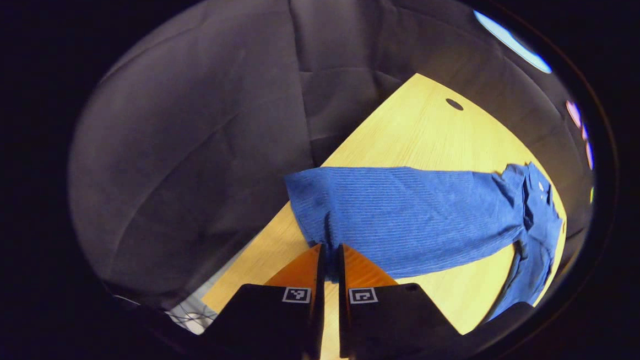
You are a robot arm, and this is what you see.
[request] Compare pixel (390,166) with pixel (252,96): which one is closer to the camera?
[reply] Pixel (390,166)
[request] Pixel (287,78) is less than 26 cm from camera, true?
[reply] No
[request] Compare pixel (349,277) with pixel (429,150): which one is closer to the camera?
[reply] Pixel (349,277)
